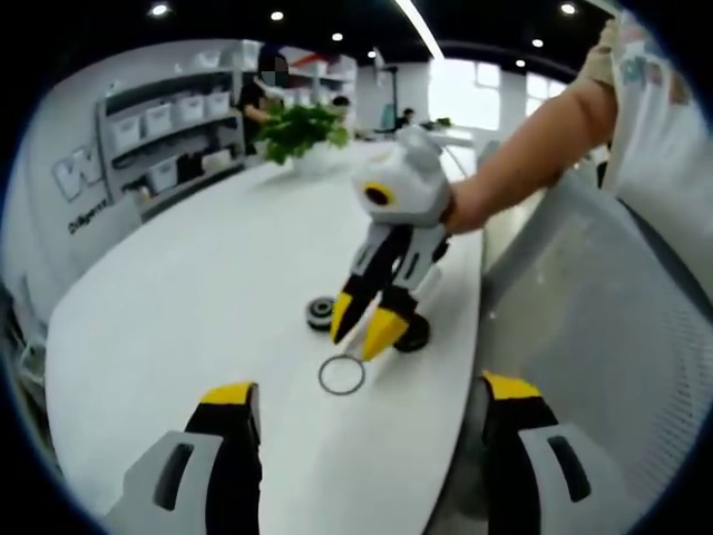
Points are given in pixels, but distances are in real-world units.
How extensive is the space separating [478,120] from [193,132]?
4911mm

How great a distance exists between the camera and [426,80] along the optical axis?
142.06 inches

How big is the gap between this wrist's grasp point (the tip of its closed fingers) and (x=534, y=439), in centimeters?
8.6

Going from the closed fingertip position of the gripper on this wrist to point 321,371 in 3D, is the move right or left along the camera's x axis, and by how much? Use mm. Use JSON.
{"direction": "left", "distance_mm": 46}

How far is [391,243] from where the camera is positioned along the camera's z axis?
234 mm

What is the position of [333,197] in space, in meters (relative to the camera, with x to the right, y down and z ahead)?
(-0.081, -0.198, 0.597)

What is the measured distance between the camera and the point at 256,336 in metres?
0.251

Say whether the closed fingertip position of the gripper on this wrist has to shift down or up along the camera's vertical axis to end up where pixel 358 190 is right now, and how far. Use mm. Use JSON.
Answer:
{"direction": "up", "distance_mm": 131}

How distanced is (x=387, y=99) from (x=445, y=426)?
17.976 feet

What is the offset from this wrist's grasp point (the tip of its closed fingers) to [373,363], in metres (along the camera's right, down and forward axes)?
(0.006, 0.030, 0.106)

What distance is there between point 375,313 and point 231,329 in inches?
7.56

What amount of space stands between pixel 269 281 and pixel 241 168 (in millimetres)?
2827

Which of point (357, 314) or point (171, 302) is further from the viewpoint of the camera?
point (171, 302)

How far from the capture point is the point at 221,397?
0.082 metres

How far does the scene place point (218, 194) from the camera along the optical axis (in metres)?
0.791

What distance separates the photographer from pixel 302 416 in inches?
7.00

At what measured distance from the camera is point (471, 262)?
1.135ft

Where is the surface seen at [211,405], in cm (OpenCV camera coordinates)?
(-6.5, 5.6, 7.4)

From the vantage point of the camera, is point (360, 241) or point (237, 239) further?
point (237, 239)

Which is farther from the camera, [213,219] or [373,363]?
[213,219]

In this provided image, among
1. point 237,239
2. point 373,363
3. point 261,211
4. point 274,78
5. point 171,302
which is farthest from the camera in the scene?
point 274,78

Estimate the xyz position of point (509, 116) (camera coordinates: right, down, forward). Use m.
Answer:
(2.972, -3.211, 3.384)

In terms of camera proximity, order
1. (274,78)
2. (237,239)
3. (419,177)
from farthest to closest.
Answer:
(274,78), (237,239), (419,177)

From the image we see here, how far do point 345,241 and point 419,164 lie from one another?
0.837ft

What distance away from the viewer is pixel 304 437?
0.532 ft

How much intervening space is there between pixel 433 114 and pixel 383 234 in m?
5.162

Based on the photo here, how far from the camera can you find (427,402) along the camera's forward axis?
0.184 m
